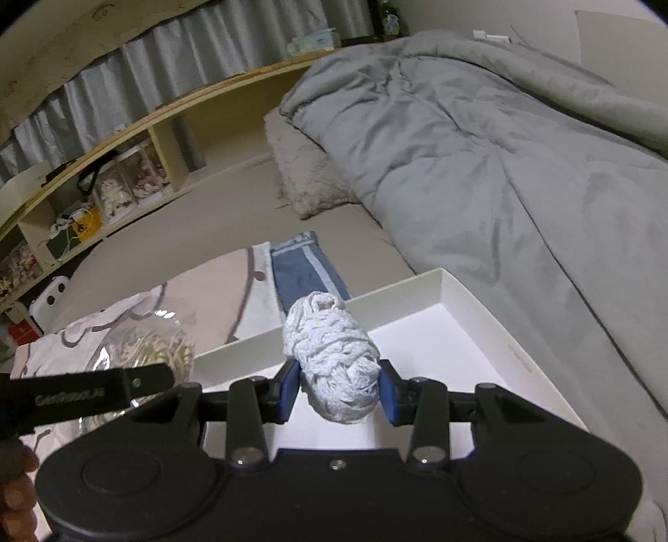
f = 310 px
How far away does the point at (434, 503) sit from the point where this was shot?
4.2 centimetres
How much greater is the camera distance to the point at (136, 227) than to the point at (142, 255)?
16.6 centimetres
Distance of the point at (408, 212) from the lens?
38.5 centimetres
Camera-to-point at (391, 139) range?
45.4 centimetres
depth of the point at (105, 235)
86.6 centimetres
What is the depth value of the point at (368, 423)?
25.6 centimetres
